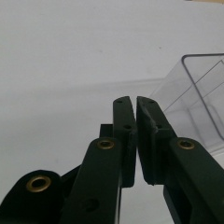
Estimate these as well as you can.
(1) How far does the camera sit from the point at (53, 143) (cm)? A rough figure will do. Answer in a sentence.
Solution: The image puts the point at (53, 143) at a depth of 18 cm.
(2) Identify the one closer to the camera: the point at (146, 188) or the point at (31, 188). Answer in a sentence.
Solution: Of the point at (146, 188) and the point at (31, 188), the shallower in depth is the point at (31, 188).
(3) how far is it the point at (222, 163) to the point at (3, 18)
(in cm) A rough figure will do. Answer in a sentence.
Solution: The point at (222, 163) and the point at (3, 18) are 29 cm apart.
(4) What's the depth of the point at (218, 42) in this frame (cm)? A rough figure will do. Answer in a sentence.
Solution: The z-distance from the camera to the point at (218, 42) is 32 cm.
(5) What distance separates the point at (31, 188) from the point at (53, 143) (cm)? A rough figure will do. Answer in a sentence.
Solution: The distance from the point at (31, 188) to the point at (53, 143) is 13 cm.
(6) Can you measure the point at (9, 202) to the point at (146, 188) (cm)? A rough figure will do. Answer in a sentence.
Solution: In the real scene, the point at (9, 202) and the point at (146, 188) are separated by 15 cm, point to point.
